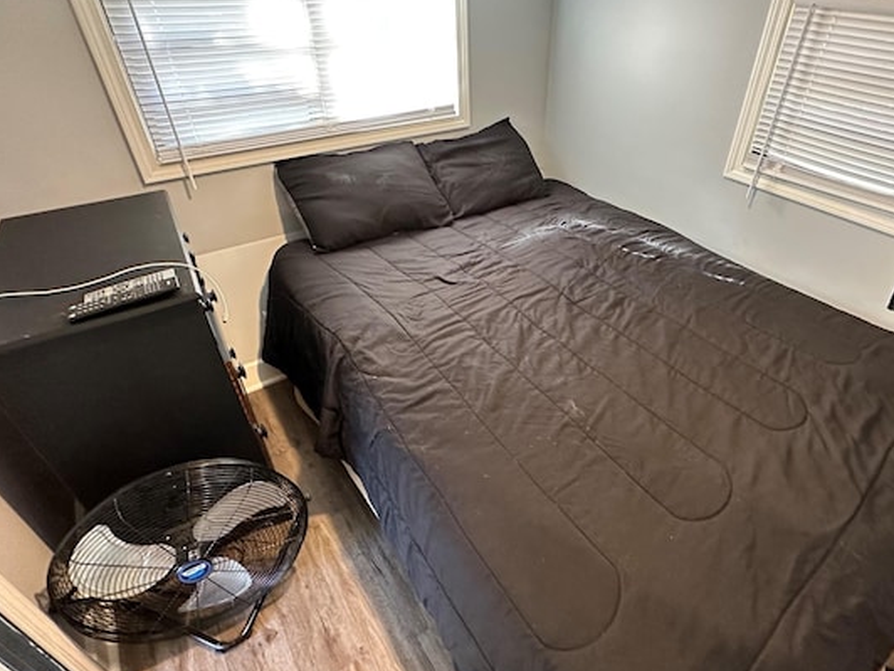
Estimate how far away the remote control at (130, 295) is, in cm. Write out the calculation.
Opposite edges: (67, 312), (178, 277)
True size across the view ≈ 28.3 cm
Size in the image = sqrt((178 - 67)^2 + (312 - 277)^2) = 116 px
Focal length ≈ 500 px
Depth = focal length * true size / size in the image = 500 * 28.3 / 116 = 122.0 cm
